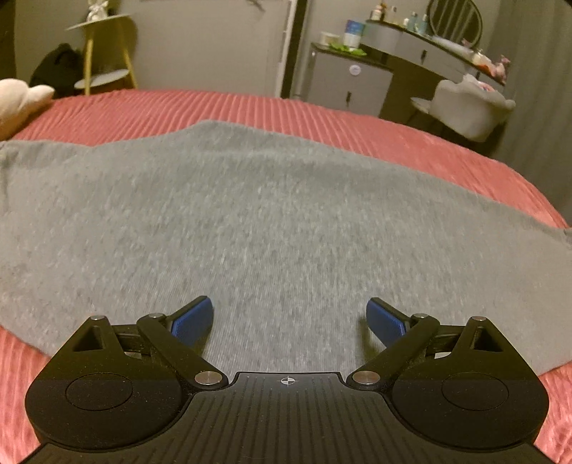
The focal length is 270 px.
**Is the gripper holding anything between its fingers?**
No, it's empty

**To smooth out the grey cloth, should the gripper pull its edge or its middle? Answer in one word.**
Edge

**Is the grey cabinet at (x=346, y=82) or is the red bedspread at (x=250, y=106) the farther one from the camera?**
The grey cabinet is farther.

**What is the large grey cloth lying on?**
A red cover

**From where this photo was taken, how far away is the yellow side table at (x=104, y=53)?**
Its depth is about 114.7 centimeters.

